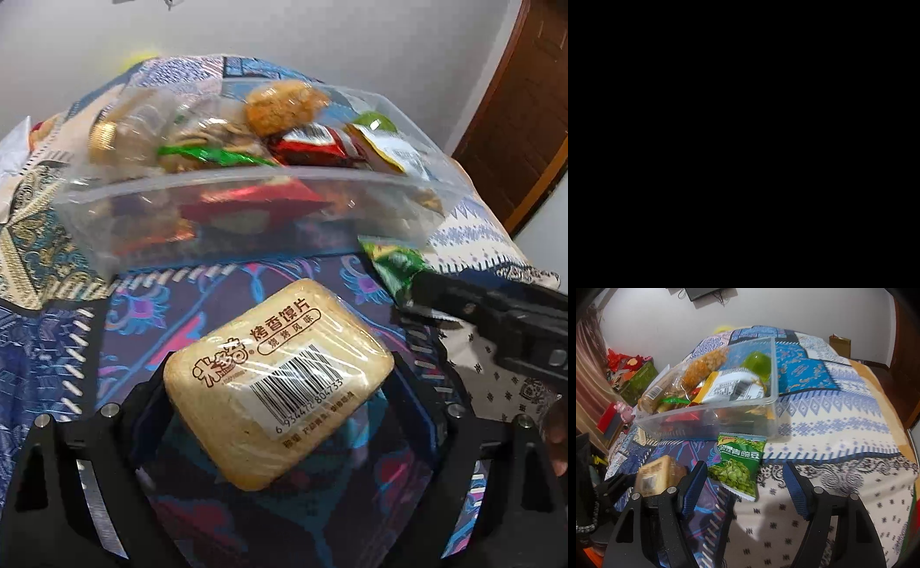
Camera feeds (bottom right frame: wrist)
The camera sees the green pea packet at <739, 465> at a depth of 12.3 centimetres.
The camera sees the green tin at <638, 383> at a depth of 107.3 centimetres.
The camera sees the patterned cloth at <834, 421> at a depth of 14.1 centimetres.
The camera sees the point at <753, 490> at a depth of 11.3 centimetres.
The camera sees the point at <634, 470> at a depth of 21.1 centimetres.
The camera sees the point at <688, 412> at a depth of 13.6 centimetres.
